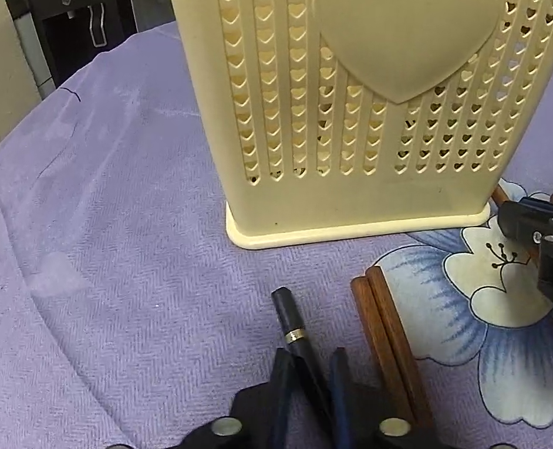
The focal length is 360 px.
Operator: Quick one: depth of the surface at x=213, y=344?
A. 13.2 centimeters
B. 7.8 centimeters
Robot: A. 13.2 centimeters
Operator: Along the viewing direction, how far away is the surface at x=63, y=188?
A. 20.7 centimeters
B. 11.7 centimeters
Robot: A. 20.7 centimeters
Operator: how far away is the surface at x=263, y=265 from the camera in this shot
A. 15.4 centimeters
B. 8.7 centimeters
Robot: A. 15.4 centimeters
Operator: Compared with the surface at x=223, y=23, is the surface at x=510, y=262 closer to the camera?
A. Yes
B. No
Robot: B. No
